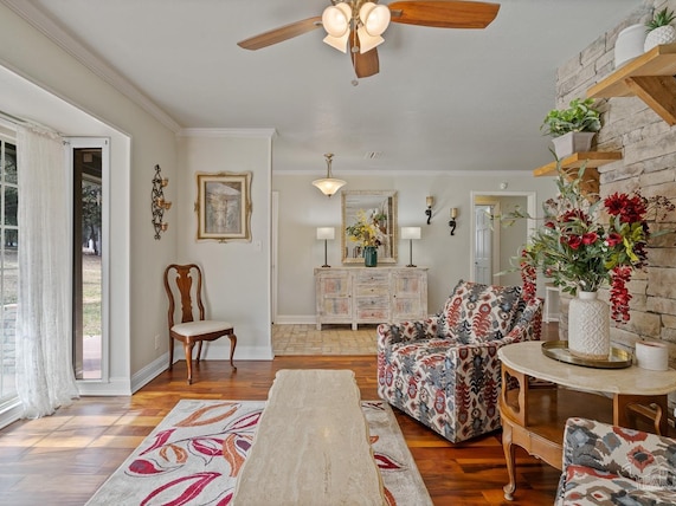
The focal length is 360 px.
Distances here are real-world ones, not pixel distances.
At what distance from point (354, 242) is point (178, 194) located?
282cm

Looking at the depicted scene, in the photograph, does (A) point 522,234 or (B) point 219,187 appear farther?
(A) point 522,234

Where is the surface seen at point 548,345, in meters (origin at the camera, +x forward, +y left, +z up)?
(1.89, -1.08, -0.48)

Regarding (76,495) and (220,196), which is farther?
(220,196)

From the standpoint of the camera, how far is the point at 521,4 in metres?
1.85

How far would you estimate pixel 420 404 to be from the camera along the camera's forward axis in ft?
8.05

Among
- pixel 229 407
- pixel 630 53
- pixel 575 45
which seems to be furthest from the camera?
pixel 229 407

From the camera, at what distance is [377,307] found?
543cm

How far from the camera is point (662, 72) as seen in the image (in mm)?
1558

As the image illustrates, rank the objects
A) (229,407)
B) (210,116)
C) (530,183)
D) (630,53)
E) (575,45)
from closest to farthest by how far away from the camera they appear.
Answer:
1. (630,53)
2. (575,45)
3. (229,407)
4. (210,116)
5. (530,183)

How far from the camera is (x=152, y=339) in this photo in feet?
11.1

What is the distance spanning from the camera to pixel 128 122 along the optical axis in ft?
9.66

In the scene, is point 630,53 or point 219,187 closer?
point 630,53

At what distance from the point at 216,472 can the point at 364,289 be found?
3.67m

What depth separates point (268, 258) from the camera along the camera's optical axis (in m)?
3.88

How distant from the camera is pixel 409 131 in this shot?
3.88 m

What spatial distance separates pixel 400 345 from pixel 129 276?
2.28 meters

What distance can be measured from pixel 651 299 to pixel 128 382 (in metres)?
3.57

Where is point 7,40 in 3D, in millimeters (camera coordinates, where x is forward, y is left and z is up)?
(1806, 1668, 1073)

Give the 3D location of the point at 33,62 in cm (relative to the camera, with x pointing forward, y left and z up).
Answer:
(199, 169, 106)

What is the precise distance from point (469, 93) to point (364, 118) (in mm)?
969

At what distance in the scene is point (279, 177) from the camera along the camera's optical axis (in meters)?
5.83

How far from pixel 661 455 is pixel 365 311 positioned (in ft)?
14.0
